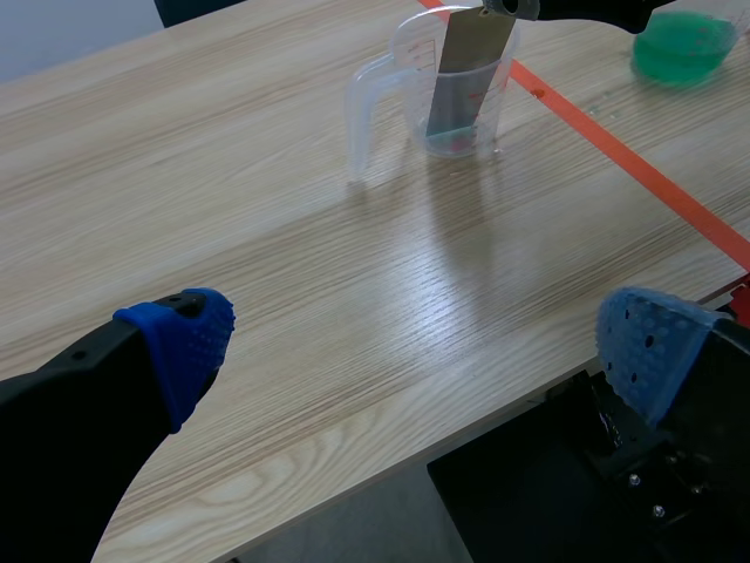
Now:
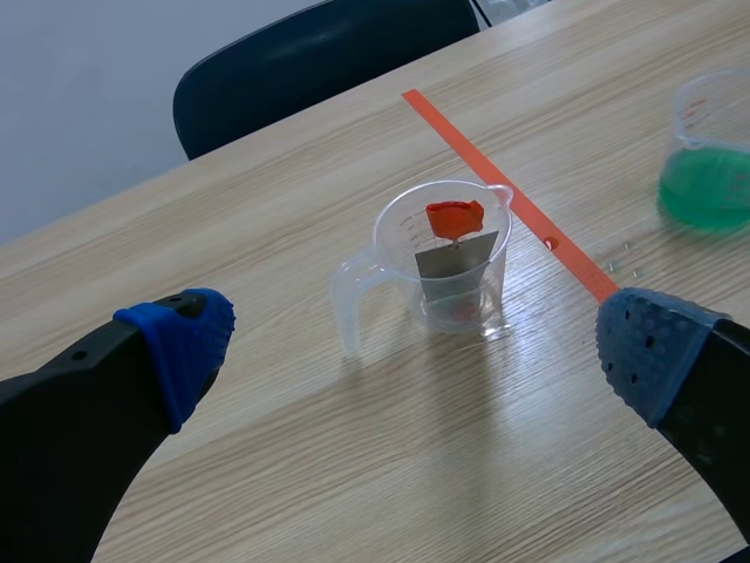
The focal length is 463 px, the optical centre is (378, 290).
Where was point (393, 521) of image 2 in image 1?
[405, 300]
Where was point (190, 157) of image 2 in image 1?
[166, 25]
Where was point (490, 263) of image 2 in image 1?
[500, 65]
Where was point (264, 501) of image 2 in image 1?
[279, 294]
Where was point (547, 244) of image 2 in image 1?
[534, 94]
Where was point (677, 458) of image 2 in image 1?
[650, 242]
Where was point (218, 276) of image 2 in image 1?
[211, 123]
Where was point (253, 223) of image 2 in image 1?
[245, 79]
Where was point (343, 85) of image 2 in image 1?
out of view
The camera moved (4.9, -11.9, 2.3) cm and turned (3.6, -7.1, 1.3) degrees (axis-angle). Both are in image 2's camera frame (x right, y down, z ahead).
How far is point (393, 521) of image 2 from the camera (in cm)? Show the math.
Same point in image 1: (405, 300)
Lens distortion: small
Corrected for the turn = (405, 300) rotated by (-3.6, 7.1, -1.3) degrees = (464, 328)
Parallax in y = 328 - 521 = -193 px
Pixels from centre = 328 - 290 = 38 px
Depth = (focal length * move down - pixels from centre * move ahead) / parallax = (463 * (-11.9) - 38 * 2.3) / (-193) = (-5509.7 - 87.4) / (-193) = -5597.1 / (-193) = 29.0 cm
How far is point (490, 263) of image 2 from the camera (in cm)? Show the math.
Same point in image 1: (500, 65)
Lens distortion: small
Corrected for the turn = (500, 65) rotated by (-3.6, 7.1, -1.3) degrees = (554, 88)
Parallax in y = 88 - 263 = -175 px
Pixels from centre = 88 - 290 = -202 px
Depth = (focal length * move down - pixels from centre * move ahead) / parallax = (463 * (-11.9) - (-202) * 2.3) / (-175) = (-5509.7 - (-464.6)) / (-175) = -5045.1 / (-175) = 28.8 cm
